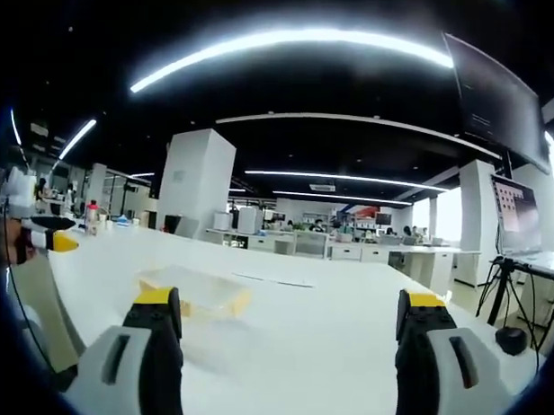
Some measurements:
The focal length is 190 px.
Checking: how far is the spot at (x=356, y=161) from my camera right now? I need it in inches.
166.4

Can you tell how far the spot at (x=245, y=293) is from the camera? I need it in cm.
28.9

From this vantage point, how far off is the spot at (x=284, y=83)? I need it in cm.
216.6

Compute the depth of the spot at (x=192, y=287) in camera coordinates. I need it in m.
0.262

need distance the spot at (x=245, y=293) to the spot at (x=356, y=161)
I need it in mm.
4584

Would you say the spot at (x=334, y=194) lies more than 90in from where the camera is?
Yes.

